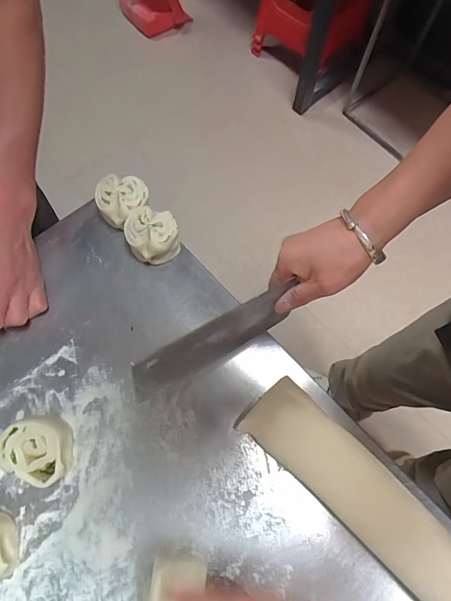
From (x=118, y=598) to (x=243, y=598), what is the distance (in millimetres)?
170

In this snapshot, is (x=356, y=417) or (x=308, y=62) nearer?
(x=356, y=417)

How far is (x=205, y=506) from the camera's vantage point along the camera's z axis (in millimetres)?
378

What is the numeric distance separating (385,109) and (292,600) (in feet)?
5.389

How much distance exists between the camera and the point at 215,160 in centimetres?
144.6

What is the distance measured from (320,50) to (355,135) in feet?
1.106

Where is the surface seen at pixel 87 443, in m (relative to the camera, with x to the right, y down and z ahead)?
(-0.146, 0.151, 0.392)

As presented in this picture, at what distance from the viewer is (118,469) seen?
1.256 feet

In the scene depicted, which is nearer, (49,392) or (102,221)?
(49,392)

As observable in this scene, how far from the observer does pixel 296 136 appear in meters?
1.457

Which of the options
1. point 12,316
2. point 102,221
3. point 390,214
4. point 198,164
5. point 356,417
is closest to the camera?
point 390,214

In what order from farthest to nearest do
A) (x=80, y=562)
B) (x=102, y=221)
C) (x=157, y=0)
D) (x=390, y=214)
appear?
1. (x=157, y=0)
2. (x=102, y=221)
3. (x=80, y=562)
4. (x=390, y=214)

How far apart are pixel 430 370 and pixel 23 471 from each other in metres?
0.535

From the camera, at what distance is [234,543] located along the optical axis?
0.366m

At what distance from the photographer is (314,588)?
0.351 m

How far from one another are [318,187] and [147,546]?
1.282 m

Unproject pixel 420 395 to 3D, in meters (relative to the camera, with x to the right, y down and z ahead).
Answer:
(0.314, 0.153, 0.599)

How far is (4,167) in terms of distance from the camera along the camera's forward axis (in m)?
0.406

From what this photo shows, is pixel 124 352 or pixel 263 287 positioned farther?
pixel 263 287

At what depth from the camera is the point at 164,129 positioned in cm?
148.9

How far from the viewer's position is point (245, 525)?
37.2 cm

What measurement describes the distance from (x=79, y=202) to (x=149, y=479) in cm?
142.1

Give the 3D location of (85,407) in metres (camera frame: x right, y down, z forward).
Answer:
(-0.152, 0.117, 0.406)
